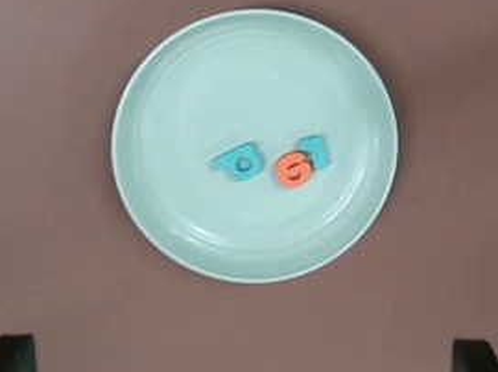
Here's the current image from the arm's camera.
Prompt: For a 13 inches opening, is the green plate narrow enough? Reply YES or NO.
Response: YES.

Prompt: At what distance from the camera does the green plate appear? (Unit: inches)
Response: ~20.3 inches.

